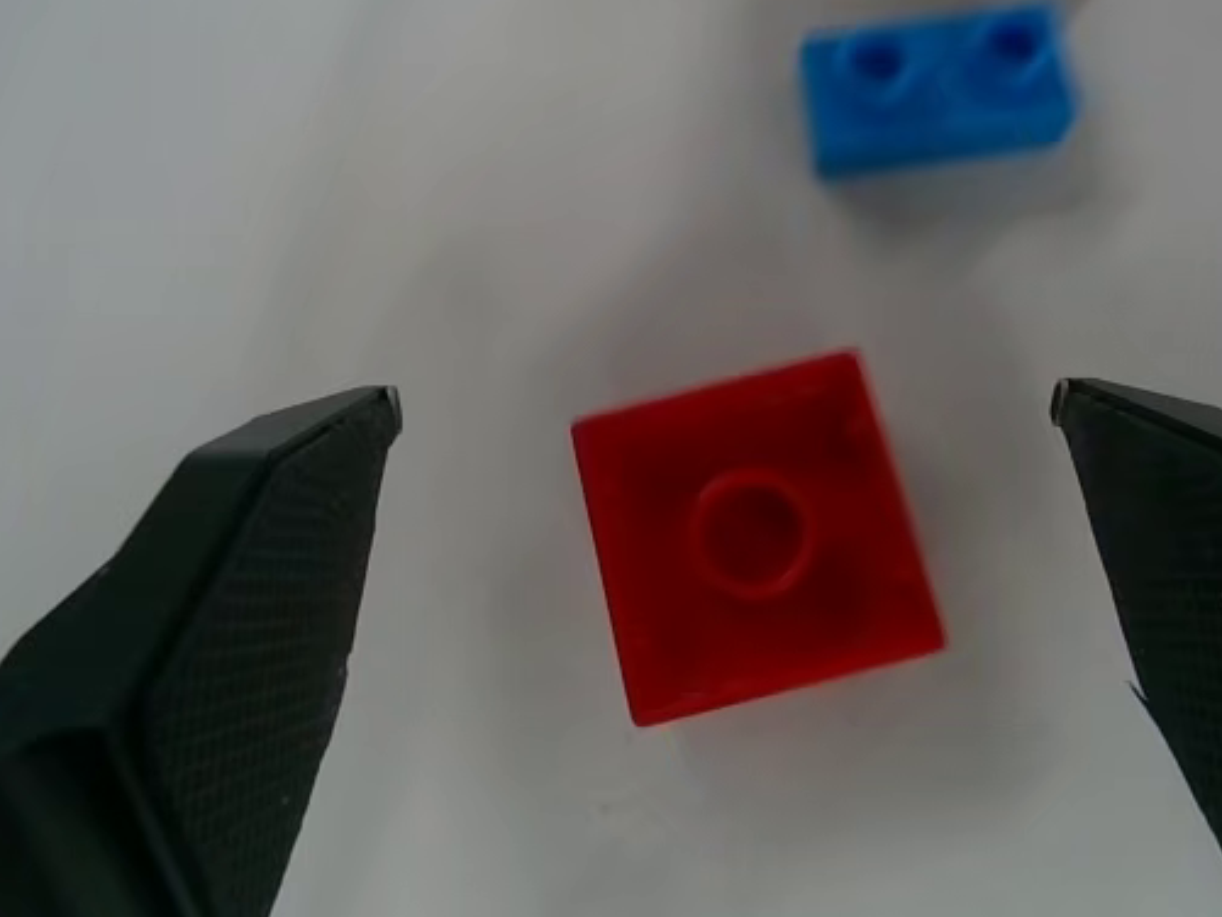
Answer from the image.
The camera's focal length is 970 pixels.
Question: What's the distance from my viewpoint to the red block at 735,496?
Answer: 11.6 centimeters

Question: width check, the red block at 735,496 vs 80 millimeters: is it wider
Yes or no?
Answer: no

